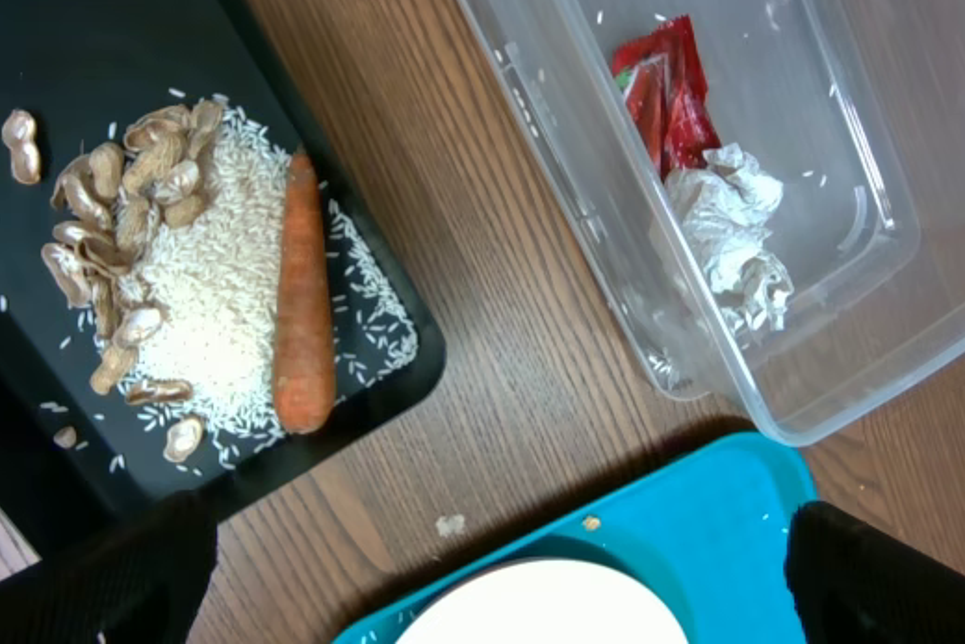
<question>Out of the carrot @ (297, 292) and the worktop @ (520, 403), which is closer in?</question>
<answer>the carrot</answer>
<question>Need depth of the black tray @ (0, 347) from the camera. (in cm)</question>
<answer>roughly 26.1 cm</answer>
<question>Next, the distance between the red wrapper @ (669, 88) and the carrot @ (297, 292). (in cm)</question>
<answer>roughly 19.9 cm</answer>
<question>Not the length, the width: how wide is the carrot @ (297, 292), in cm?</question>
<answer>roughly 2.3 cm</answer>
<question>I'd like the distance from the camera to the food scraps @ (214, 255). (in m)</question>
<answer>roughly 0.270 m</answer>
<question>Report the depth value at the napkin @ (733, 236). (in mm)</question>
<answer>roughly 258 mm</answer>
